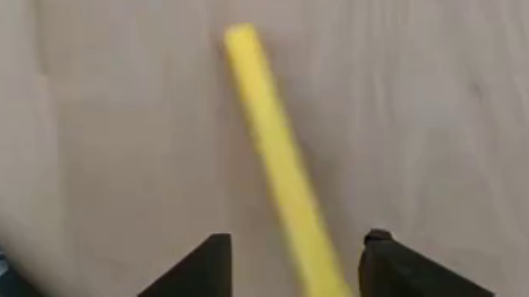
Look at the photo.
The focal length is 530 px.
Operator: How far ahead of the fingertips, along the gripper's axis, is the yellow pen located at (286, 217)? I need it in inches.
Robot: 1.1 inches in the pointing direction.
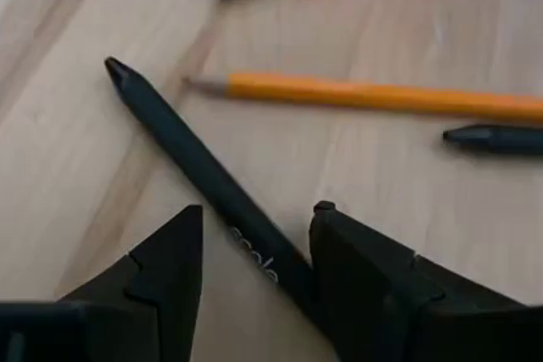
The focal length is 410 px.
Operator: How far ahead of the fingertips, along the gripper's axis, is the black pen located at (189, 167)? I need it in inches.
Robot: 0.4 inches in the pointing direction.
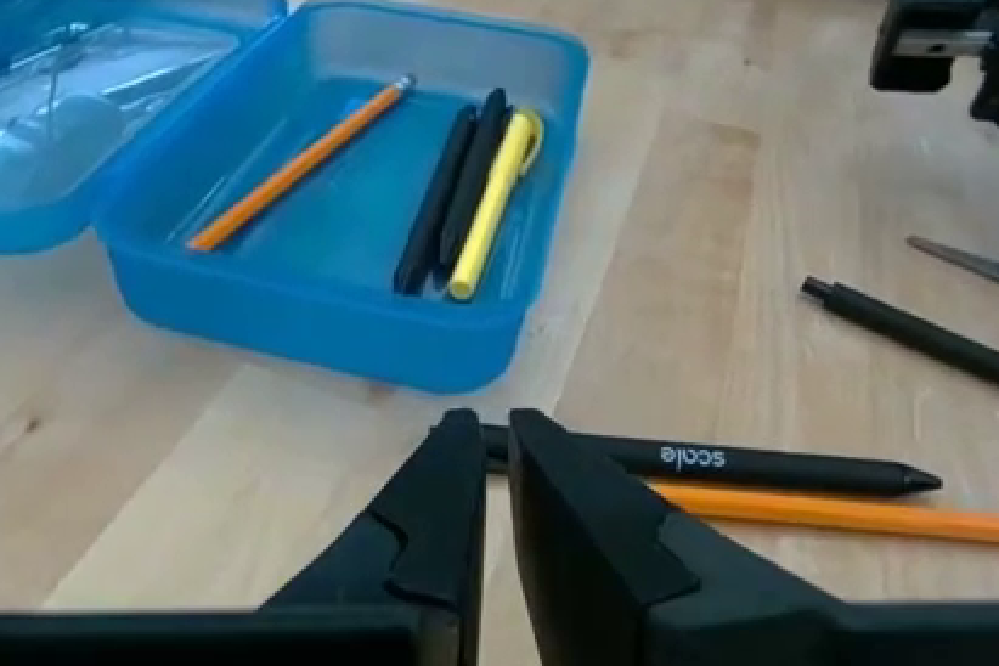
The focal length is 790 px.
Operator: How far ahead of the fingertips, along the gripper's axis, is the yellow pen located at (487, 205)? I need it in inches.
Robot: 7.2 inches in the pointing direction.
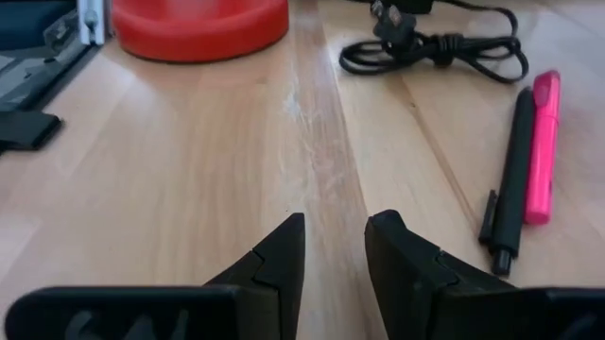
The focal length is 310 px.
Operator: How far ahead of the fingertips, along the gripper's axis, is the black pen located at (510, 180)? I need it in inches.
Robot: 1.1 inches in the pointing direction.
